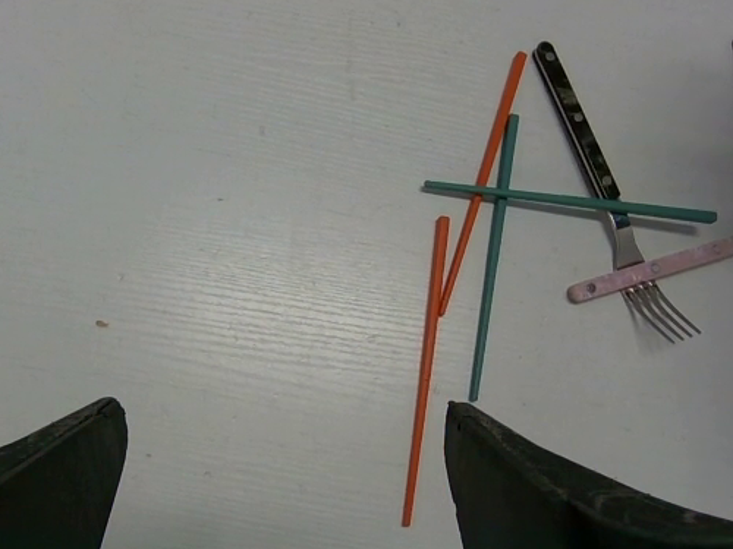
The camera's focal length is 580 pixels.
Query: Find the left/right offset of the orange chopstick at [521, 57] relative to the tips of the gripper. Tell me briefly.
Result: Looks like 147 mm right.
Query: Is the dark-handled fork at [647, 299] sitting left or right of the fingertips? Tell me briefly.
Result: The dark-handled fork at [647, 299]? right.
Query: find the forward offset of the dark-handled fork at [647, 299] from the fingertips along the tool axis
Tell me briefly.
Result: 176 mm more.
